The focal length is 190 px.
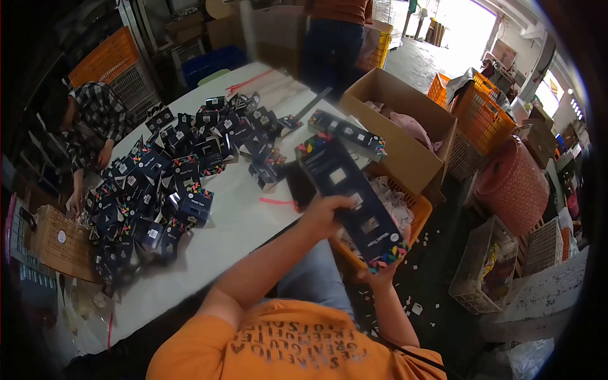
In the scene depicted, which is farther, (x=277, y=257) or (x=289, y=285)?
(x=289, y=285)

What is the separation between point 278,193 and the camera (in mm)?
558

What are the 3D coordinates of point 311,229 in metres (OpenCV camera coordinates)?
(0.022, 0.062, 0.334)

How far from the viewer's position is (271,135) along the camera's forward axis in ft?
2.038

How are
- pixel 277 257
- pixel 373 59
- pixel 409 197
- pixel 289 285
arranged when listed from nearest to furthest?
pixel 277 257 < pixel 289 285 < pixel 409 197 < pixel 373 59

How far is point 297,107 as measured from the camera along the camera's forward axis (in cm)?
73.1

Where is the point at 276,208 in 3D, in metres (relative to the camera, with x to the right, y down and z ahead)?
(-0.060, 0.041, 0.537)

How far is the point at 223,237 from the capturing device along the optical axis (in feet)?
1.629

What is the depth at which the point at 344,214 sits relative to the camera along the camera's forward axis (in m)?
0.339

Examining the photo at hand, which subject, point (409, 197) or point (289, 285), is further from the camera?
point (409, 197)

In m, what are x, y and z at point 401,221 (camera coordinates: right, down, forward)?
(0.501, 0.137, 0.844)

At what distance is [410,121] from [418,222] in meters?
0.479

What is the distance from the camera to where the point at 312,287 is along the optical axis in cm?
46.4

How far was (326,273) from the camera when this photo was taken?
48.5 centimetres

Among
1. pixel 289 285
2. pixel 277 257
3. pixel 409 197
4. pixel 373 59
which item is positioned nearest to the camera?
pixel 277 257

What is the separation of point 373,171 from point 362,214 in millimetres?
800

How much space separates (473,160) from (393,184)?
3.562ft

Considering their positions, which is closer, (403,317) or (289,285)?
(403,317)

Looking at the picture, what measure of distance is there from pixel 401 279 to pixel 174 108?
166.0 centimetres

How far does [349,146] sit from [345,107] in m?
0.267

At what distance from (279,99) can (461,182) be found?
5.346ft

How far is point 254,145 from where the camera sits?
0.596 metres

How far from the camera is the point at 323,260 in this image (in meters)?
0.504
